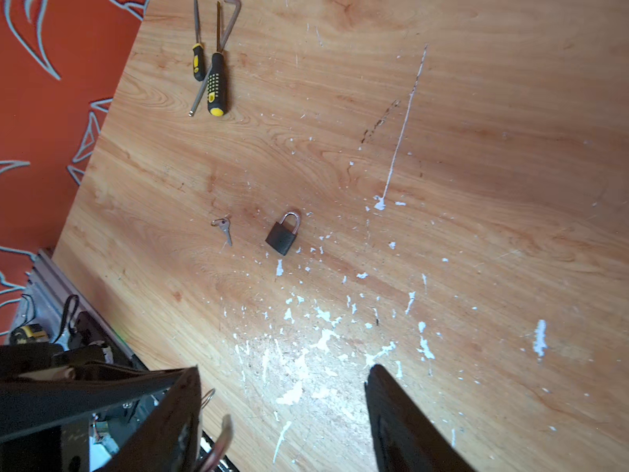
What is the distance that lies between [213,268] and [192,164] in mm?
162

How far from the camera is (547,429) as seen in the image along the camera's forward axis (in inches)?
9.74

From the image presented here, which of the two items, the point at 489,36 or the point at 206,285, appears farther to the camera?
the point at 206,285

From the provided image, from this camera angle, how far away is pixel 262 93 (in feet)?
1.223

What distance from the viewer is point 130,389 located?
0.109 m

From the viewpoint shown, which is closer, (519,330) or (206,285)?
(519,330)

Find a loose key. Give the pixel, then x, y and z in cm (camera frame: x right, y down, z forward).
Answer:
[226, 229], at (-12.8, -0.9, 36.7)

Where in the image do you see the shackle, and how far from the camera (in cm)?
(298, 220), 32.8 cm

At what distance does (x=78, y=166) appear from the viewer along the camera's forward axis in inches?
20.72

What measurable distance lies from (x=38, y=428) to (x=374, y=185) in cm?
30.5

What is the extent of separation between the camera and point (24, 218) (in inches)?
18.81

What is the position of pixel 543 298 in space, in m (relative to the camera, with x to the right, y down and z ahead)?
(0.198, 0.051, 0.256)

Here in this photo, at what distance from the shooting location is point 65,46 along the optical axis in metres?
0.434

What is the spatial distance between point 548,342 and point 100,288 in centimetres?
61.6

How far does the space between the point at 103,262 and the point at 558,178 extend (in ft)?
2.089

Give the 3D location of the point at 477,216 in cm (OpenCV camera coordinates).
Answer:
(15.7, -1.8, 27.7)

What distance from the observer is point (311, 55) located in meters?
0.353

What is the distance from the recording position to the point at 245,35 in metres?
0.393

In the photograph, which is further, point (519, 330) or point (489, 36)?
point (489, 36)
